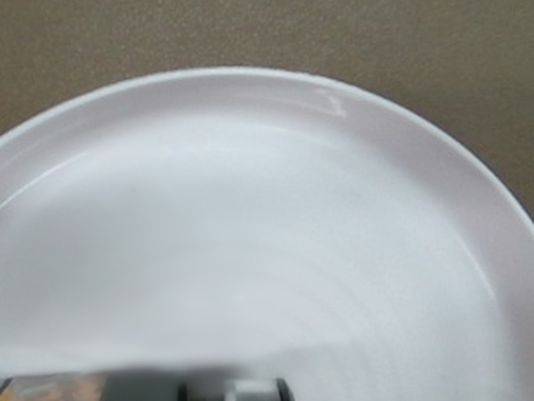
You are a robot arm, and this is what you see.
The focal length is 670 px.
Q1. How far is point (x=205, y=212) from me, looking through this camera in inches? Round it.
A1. Approx. 6 inches

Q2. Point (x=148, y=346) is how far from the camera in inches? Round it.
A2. Approx. 6 inches

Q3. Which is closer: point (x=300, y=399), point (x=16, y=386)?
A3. Point (x=16, y=386)

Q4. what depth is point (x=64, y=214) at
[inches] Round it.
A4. Approx. 6 inches

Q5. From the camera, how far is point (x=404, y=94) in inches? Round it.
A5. Approx. 7 inches

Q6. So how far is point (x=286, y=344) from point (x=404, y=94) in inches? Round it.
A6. Approx. 3 inches

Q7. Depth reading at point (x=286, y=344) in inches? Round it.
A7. Approx. 7 inches

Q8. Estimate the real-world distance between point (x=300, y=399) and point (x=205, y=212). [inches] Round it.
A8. Approx. 2 inches

